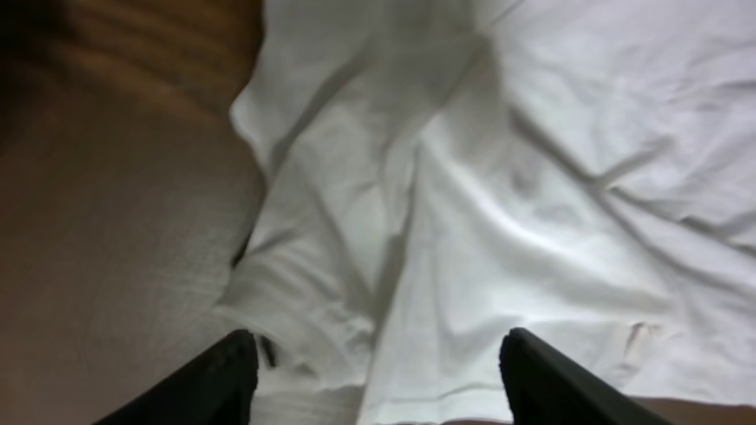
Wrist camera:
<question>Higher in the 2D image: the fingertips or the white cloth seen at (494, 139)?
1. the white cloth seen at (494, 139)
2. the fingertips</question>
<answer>1. the white cloth seen at (494, 139)</answer>
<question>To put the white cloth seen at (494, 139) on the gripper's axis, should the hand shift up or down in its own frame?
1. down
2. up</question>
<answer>2. up</answer>
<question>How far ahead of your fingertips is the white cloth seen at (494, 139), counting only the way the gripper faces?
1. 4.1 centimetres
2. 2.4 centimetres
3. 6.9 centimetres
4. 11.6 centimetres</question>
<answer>4. 11.6 centimetres</answer>
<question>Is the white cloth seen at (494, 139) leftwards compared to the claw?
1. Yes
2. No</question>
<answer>2. No</answer>
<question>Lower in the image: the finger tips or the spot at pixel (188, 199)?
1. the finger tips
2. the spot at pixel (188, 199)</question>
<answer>1. the finger tips</answer>
